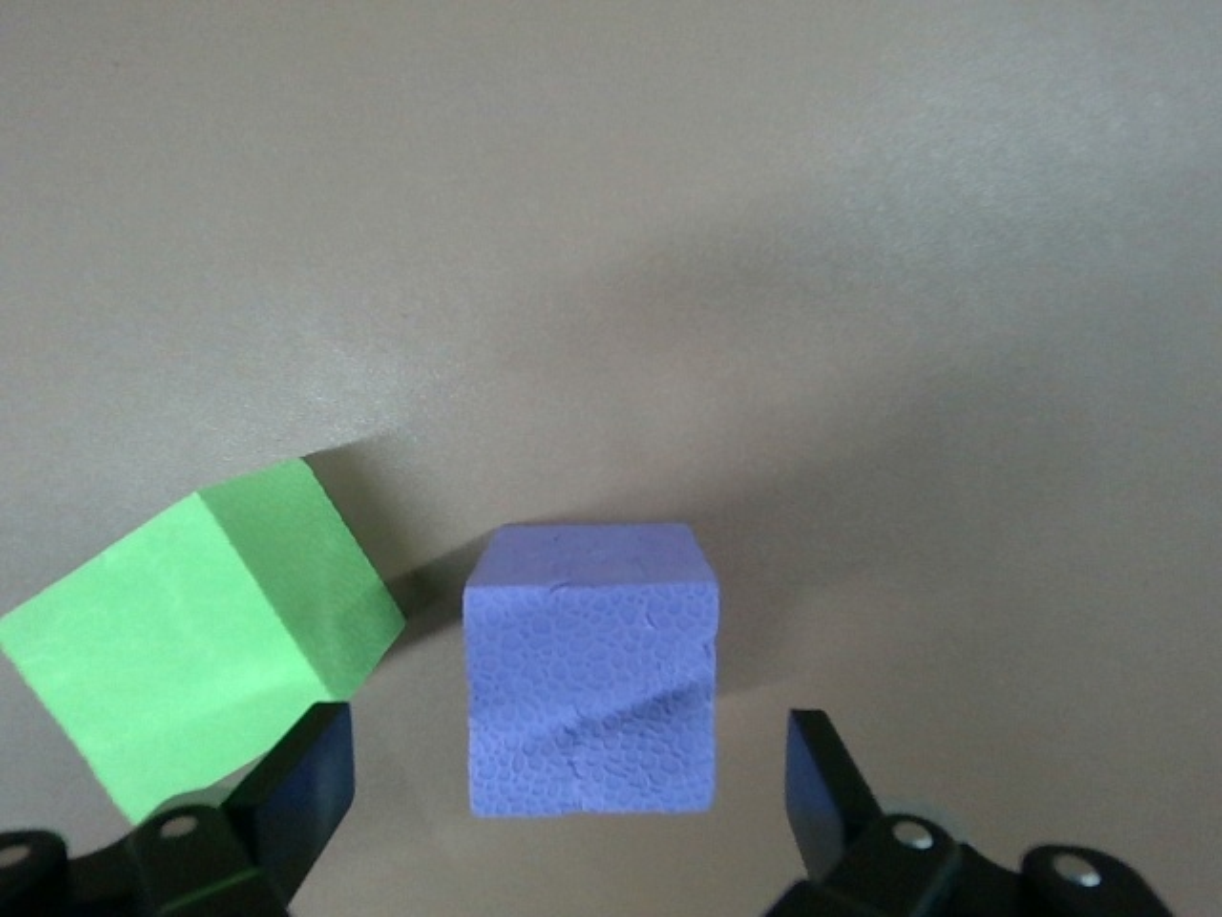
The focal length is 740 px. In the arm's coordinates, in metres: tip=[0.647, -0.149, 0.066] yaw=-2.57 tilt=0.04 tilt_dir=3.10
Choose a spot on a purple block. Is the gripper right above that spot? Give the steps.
Purple block: at (587, 619)
Going straight down, the gripper lands at: (571, 728)
Offset right in the picture ≈ 0.005 m
Offset up in the picture ≈ 0.026 m
Picture right, in the arm's axes = (cos(yaw), sin(yaw)) = (cos(-2.57), sin(-2.57)) = (-0.841, -0.541)
Picture up, in the arm's axes = (-sin(yaw), cos(yaw)) = (0.541, -0.841)
Move = offset right × picture right + offset up × picture up = 0.005 × (-0.841, -0.541) + 0.026 × (0.541, -0.841) = (0.010, -0.025) m
Goal = tip + move = (0.647, -0.149) + (0.010, -0.025) = (0.657, -0.174) m
Distance to move = √(0.010² + (-0.025)²) = 0.027 m
Lined up (within 0.02 m)? 0.027 ≥ 0.02, so no
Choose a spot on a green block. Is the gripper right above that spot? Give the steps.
Green block: at (176, 654)
Going straight down, the gripper lands at: (571, 728)
Offset right in the picture ≈ -0.090 m
Offset up in the picture ≈ 0.020 m
Picture right, in the arm's axes = (cos(yaw), sin(yaw)) = (cos(-2.57), sin(-2.57)) = (-0.841, -0.541)
Picture up, in the arm's axes = (-sin(yaw), cos(yaw)) = (0.541, -0.841)
Move = offset right × picture right + offset up × picture up = -0.090 × (-0.841, -0.541) + 0.020 × (0.541, -0.841) = (0.087, 0.032) m
Goal = tip + move = (0.647, -0.149) + (0.087, 0.032) = (0.734, -0.117) m
Distance to move = √(0.087² + 0.032²) = 0.093 m
Lined up (within 0.02 m)? 0.093 ≥ 0.02, so no
